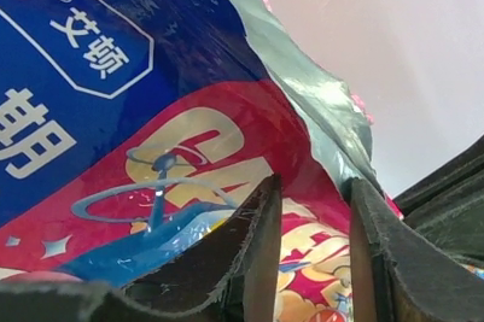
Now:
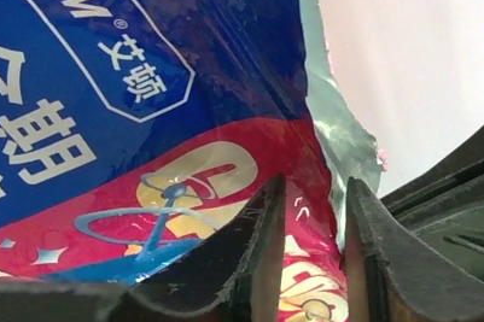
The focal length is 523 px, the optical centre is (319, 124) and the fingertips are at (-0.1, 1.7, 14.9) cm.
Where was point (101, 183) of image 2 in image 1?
[88, 167]
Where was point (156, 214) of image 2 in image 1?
[151, 187]
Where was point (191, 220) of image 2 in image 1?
[189, 186]
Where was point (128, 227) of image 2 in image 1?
[127, 205]
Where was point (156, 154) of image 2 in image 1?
[135, 129]
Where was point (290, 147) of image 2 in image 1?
[266, 108]
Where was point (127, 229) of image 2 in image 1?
[126, 207]
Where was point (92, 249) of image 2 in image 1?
[96, 232]
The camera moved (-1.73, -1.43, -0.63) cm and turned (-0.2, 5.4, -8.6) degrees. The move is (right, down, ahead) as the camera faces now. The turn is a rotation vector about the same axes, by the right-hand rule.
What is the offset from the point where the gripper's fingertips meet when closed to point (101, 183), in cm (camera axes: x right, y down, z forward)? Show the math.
In image 1: (88, 167)
Lens distortion: small
With the camera's turn undone = (88, 167) rotated by (0.2, -5.4, 8.6) degrees = (23, 127)
Disparity in x = 23 - 101 = -78 px
Pixels from centre = 23 - 319 = -296 px
Depth = (focal length · move right - pixels from centre · move ahead) / disparity = (523 · (-1.73) - (-296) · (-0.63)) / (-78) = (-904.79 - 186.48) / (-78) = -1091.27 / (-78) = 14.0 cm
Right of the camera = (x - centre x) · depth / focal length = (101 - 319) · 14.0 / 523 = -5.8 cm
Down from the camera = (y - centre y) · depth / focal length = (183 - 124) · 14.0 / 523 = 1.6 cm
Offset = (right, down, depth) - fingertips = (-5.8, 1.6, 14.0) - (-0.1, 1.7, 14.9) = (-5.7, -0.1, -0.9) cm
Between the fingers? no
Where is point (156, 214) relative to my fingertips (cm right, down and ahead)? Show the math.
In image 1: (151, 187)
Lens distortion: small
With the camera's turn undone = (151, 187) rotated by (0.2, -5.4, 8.6) degrees = (87, 157)
Disparity in x = 87 - 156 = -69 px
Pixels from centre = 87 - 319 = -232 px
Depth = (focal length · move right - pixels from centre · move ahead) / disparity = (523 · (-1.73) - (-232) · (-0.63)) / (-69) = (-904.79 - 146.16) / (-69) = -1050.95 / (-69) = 15.2 cm
Right of the camera = (x - centre x) · depth / focal length = (156 - 319) · 15.2 / 523 = -4.7 cm
Down from the camera = (y - centre y) · depth / focal length = (214 - 124) · 15.2 / 523 = 2.6 cm
Offset = (right, down, depth) - fingertips = (-4.7, 2.6, 15.2) - (-0.1, 1.7, 14.9) = (-4.6, 0.9, 0.3) cm
Between the fingers? maybe
